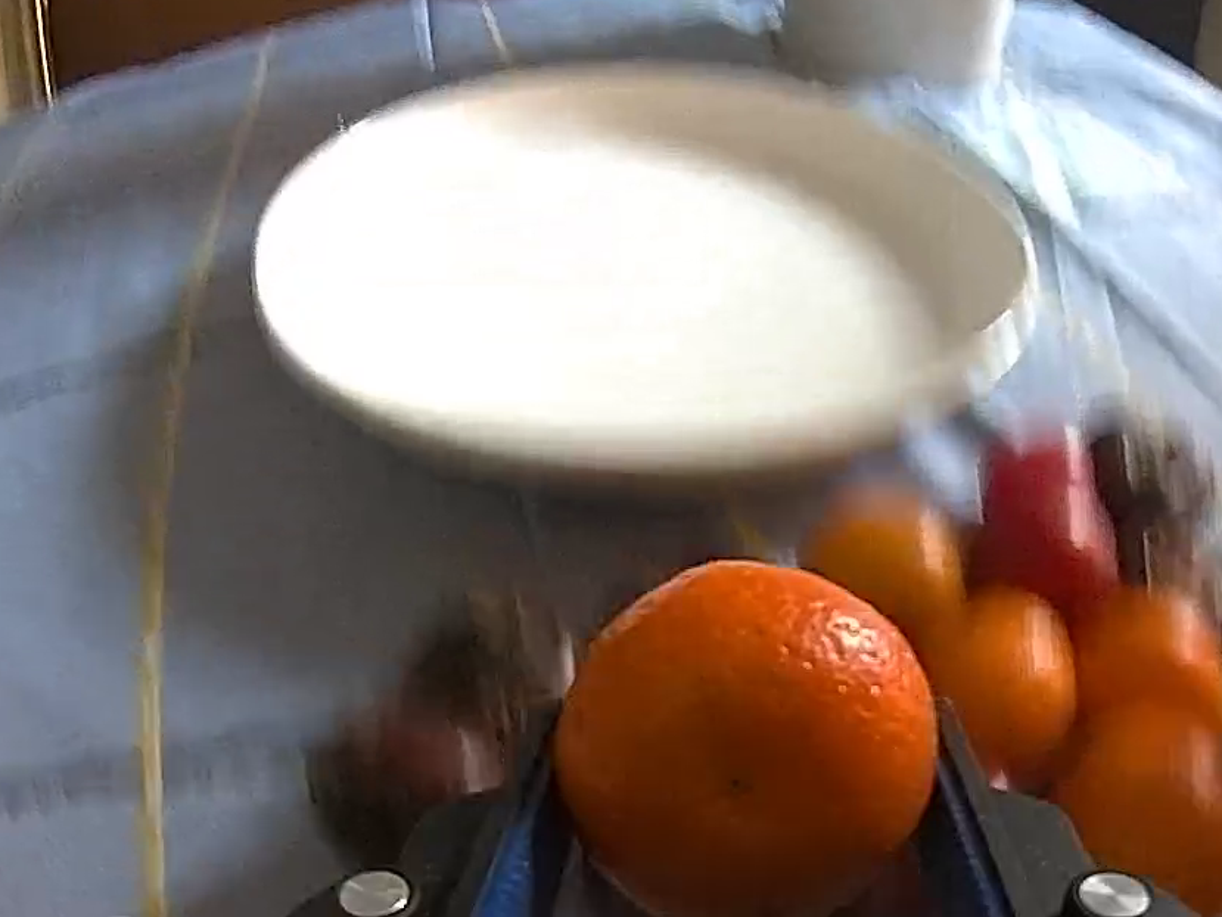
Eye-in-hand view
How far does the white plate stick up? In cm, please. 3.8 cm
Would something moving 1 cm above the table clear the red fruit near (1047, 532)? No
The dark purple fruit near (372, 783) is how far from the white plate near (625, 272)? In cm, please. 20.7 cm
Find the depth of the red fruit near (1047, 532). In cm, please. 19.3 cm
